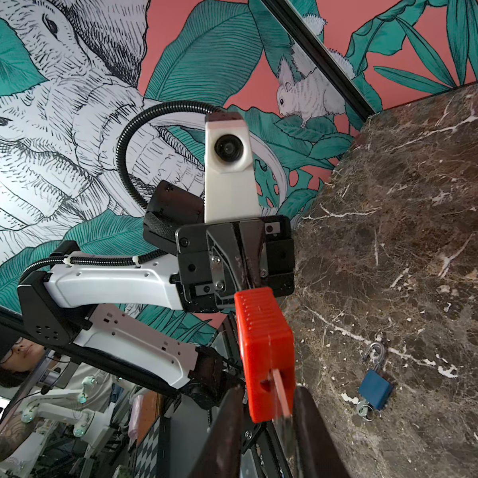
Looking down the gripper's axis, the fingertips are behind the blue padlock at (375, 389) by 17.1cm.
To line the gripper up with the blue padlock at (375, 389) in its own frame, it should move 14.7cm right and 22.3cm down.
